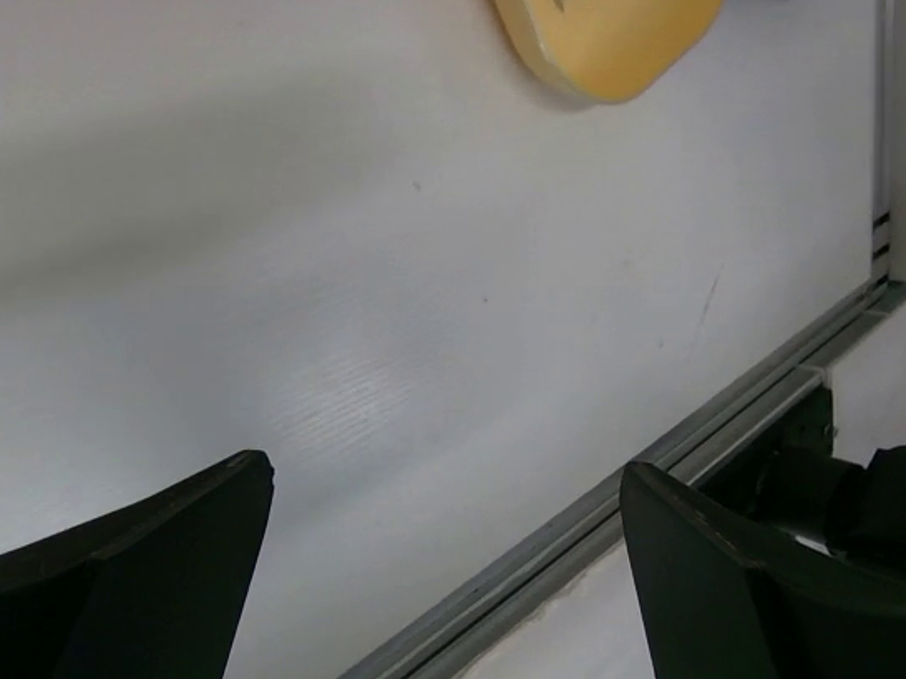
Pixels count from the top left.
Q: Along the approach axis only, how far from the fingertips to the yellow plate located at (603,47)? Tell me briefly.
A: That'd be 25.1 cm.
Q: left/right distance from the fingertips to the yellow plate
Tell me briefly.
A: Around 7.0 cm to the right.
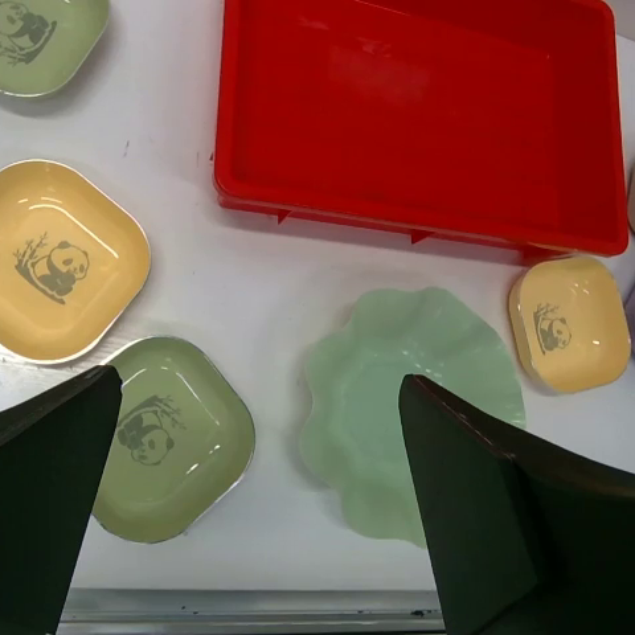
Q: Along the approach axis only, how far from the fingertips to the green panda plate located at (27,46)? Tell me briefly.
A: That'd be 38.6 cm.
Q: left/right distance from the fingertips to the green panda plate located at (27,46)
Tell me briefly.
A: Around 21.6 cm to the left.
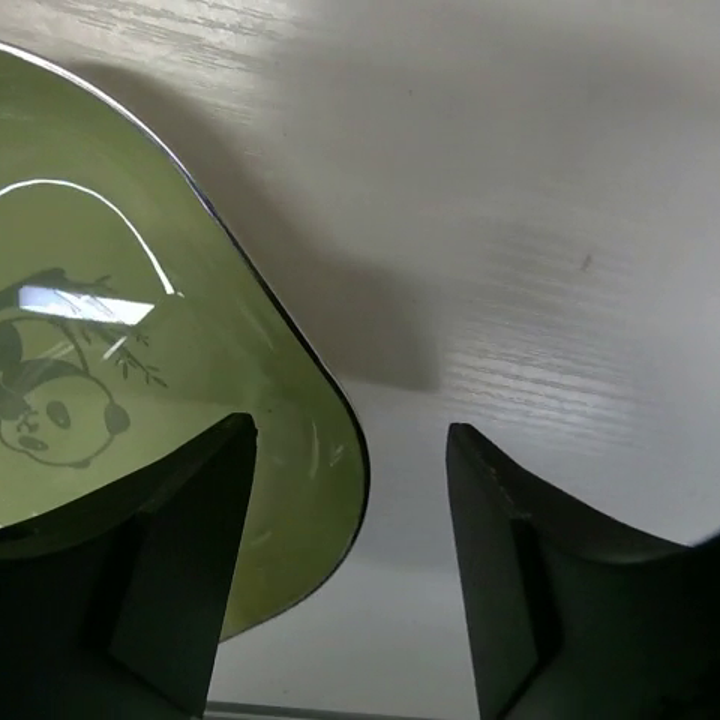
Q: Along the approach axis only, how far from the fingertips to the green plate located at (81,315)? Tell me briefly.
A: That'd be 1.9 cm.
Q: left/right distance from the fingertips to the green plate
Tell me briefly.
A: Around 6.6 cm to the left.
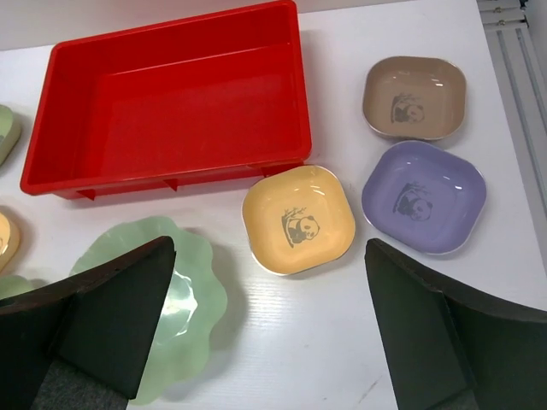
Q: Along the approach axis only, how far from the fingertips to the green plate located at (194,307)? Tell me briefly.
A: That'd be 10.6 cm.
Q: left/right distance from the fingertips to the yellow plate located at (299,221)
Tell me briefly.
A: Around 3.1 cm to the right.
